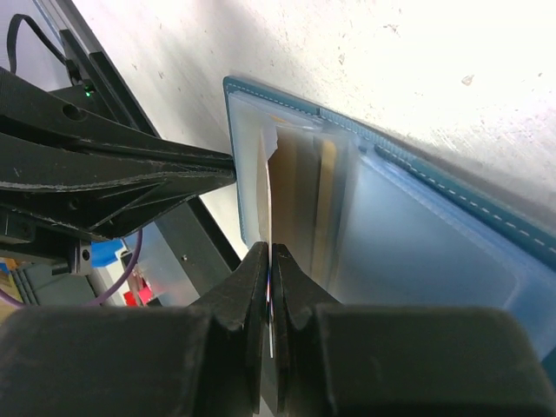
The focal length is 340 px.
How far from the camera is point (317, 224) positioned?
0.490 ft

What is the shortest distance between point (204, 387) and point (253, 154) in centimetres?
13.5

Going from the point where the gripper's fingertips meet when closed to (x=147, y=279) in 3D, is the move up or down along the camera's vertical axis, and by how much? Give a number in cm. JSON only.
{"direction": "down", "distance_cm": 14.2}

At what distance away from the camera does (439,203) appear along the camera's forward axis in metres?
0.10

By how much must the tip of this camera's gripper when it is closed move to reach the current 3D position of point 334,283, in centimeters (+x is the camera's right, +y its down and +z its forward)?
(3.0, 1.7, 1.0)

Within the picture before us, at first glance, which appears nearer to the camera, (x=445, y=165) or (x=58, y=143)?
(x=445, y=165)

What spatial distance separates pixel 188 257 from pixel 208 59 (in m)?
0.24

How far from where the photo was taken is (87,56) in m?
0.36

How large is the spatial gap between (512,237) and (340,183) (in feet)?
0.19

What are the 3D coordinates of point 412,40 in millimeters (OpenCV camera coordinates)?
(35, -43, 87)

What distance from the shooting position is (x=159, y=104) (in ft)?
0.83

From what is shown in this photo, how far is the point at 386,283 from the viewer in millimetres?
130

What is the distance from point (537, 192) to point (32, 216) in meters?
0.18

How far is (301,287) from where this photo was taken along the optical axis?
9.3 cm

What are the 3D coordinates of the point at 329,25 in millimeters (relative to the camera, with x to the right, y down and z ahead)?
(17, -56, 105)

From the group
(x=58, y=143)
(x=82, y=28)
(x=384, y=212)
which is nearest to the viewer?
(x=384, y=212)

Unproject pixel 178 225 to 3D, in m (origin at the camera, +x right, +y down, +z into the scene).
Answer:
(-0.099, 0.018, 0.346)

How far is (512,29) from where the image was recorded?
70 millimetres

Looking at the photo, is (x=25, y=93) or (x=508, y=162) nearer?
(x=508, y=162)

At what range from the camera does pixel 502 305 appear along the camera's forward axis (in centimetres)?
9.4

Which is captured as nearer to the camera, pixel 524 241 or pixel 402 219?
pixel 524 241

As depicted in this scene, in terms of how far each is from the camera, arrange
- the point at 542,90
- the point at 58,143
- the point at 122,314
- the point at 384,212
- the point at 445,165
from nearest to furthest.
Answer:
the point at 122,314
the point at 542,90
the point at 445,165
the point at 384,212
the point at 58,143

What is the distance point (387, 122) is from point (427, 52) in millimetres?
23

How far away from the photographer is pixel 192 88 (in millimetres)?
198

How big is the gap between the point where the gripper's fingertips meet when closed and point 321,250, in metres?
0.02

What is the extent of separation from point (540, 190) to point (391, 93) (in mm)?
45

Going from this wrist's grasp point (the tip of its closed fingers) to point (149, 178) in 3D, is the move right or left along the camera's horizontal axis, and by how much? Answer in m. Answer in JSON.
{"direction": "left", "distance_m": 0.057}
